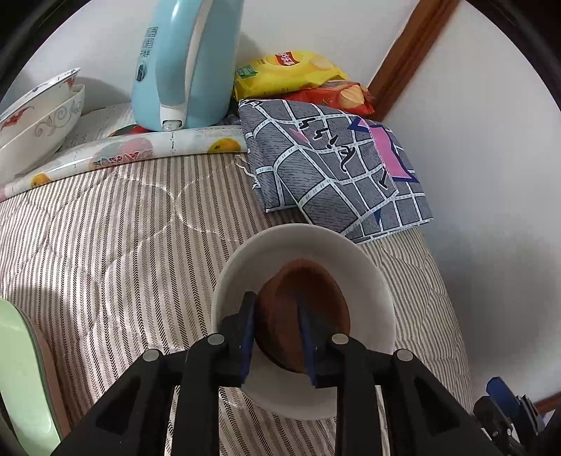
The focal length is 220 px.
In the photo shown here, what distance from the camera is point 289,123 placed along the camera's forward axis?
0.208 m

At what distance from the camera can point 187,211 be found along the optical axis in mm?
188

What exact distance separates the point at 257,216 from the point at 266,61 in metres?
0.272

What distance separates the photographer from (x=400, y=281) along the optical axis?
0.762 ft

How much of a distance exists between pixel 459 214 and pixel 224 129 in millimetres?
445

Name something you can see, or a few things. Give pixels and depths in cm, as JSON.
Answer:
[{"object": "fruit-print roll", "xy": [147, 147], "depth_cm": 18.3}]

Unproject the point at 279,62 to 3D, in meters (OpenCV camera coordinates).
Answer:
(0.004, -0.289, 0.252)

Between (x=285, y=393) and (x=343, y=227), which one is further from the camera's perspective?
(x=343, y=227)

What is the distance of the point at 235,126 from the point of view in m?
0.227

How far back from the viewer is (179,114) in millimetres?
197

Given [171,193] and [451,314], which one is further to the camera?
[451,314]

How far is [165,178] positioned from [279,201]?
12.3 cm

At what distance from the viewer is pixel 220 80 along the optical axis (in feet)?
0.658

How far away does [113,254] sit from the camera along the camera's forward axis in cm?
14.5

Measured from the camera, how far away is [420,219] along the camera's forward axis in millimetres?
265

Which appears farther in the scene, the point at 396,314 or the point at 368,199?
the point at 368,199

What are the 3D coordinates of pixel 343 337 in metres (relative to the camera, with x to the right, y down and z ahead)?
(0.026, 0.036, 0.076)

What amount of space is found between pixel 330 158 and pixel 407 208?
0.473ft
